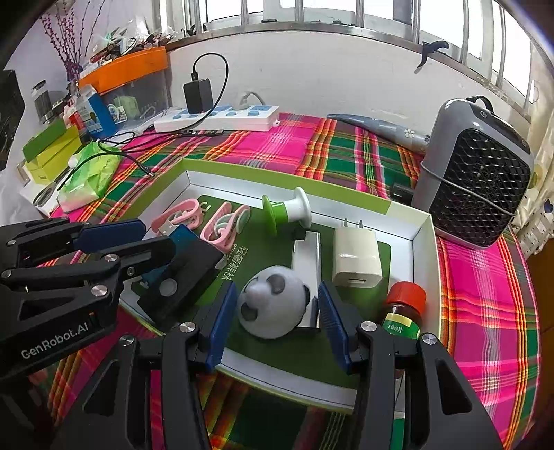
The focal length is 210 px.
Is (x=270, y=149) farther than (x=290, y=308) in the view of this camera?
Yes

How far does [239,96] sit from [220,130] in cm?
8.3

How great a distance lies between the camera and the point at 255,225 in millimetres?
177

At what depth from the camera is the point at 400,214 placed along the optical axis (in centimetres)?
14.9

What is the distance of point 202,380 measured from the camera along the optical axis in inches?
3.94

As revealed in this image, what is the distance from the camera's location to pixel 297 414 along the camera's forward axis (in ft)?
0.29

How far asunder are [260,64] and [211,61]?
5.67 inches

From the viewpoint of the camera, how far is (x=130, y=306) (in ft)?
0.42

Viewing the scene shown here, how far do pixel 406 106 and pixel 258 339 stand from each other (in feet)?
1.80

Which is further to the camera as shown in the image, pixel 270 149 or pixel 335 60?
pixel 335 60

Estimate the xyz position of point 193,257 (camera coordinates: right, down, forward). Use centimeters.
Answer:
(-5.3, 1.7, 13.1)

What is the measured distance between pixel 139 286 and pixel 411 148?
1.310 feet

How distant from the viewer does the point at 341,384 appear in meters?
0.10

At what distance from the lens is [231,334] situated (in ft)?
0.39

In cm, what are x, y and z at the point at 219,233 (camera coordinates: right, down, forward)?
(-4.2, 0.1, 15.4)

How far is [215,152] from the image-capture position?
0.27 metres

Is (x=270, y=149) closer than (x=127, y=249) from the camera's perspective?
No
